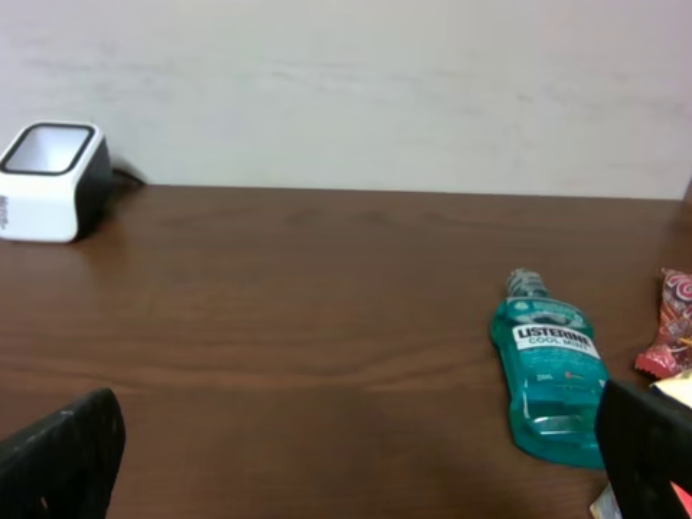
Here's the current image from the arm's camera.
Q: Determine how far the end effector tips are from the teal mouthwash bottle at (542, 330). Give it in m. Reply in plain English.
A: Right now, the teal mouthwash bottle at (542, 330) is 0.279 m from the gripper tips.
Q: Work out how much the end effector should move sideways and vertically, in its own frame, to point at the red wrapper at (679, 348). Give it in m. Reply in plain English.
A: To center the red wrapper at (679, 348) on the tool axis, the gripper moves 0.245 m right and 0.134 m down.
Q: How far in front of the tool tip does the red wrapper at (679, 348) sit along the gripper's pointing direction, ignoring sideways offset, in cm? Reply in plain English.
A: Along where the gripper points, the separation between its tips and the red wrapper at (679, 348) is 21.7 cm.
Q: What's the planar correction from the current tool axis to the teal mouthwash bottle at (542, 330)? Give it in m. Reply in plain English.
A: The alignment correction needed for the teal mouthwash bottle at (542, 330) in the gripper's own frame is 0.137 m right and 0.116 m down.
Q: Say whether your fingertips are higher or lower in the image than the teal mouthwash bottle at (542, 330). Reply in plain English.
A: The fingertips are lower in the image.
